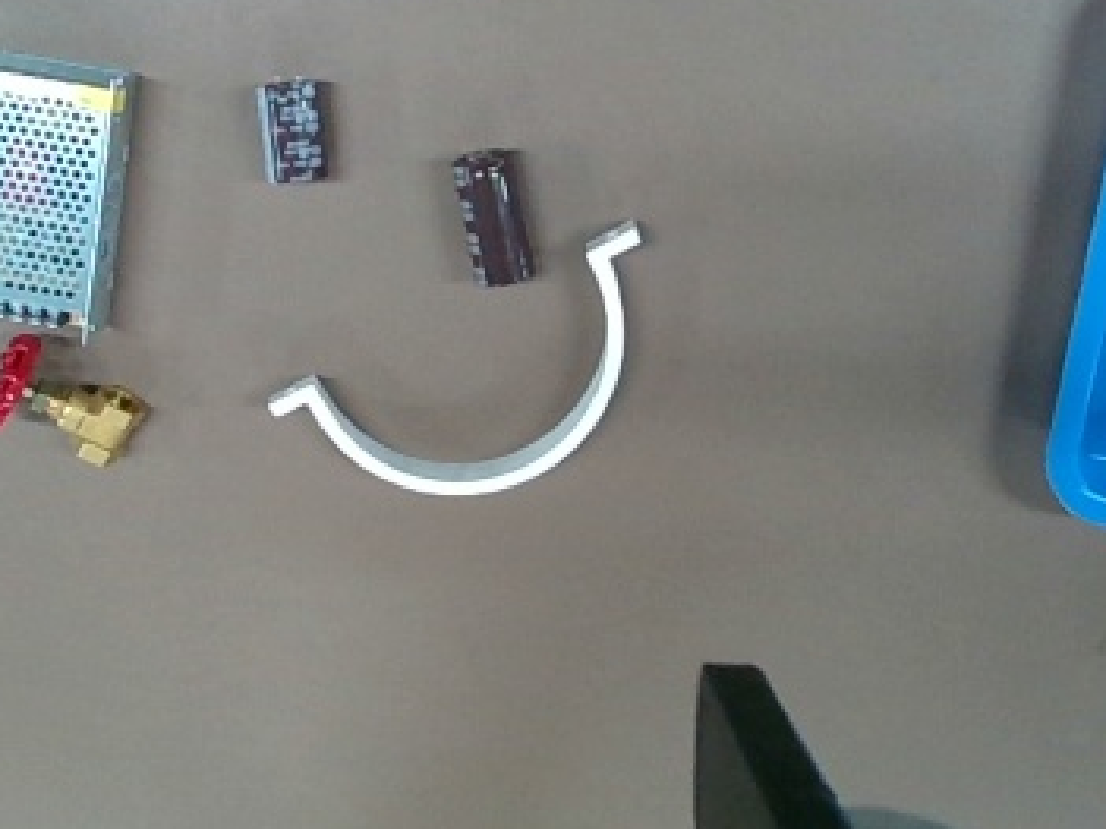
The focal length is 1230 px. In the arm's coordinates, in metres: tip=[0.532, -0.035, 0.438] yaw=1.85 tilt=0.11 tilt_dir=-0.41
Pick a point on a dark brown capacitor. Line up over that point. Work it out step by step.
Dark brown capacitor: at (483, 174)
Spot straight below the gripper: (453, 241)
Offset right in the picture ≈ 0.015 m
Offset up in the picture ≈ 0.035 m
Picture right, in the arm's axes = (cos(yaw), sin(yaw)) = (cos(1.85), sin(1.85)) = (-0.276, 0.961)
Picture up, in the arm's axes = (-sin(yaw), cos(yaw)) = (-0.961, -0.276)
Move = offset right * picture right + offset up * picture up = 0.015 * (-0.276, 0.961) + 0.035 * (-0.961, -0.276) = (-0.038, 0.005) m
New position = tip + move = (0.532, -0.035) + (-0.038, 0.005) = (0.494, -0.030) m
Length of the move = sqrt((-0.038)^2 + 0.005^2) = 0.038 m
Lined up to begin with (within 0.02 m)? 0.038 >= 0.02, so no
